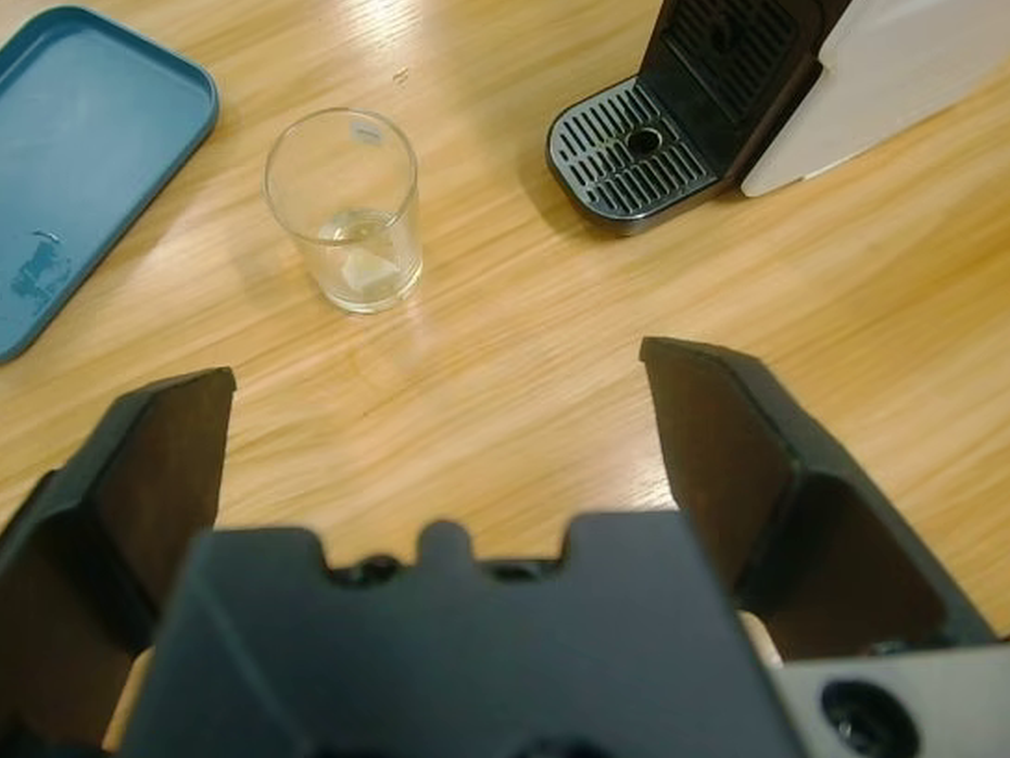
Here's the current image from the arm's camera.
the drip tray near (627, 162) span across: 74 mm.
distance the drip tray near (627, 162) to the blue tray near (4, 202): 392 mm.
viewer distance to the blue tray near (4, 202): 355 mm.
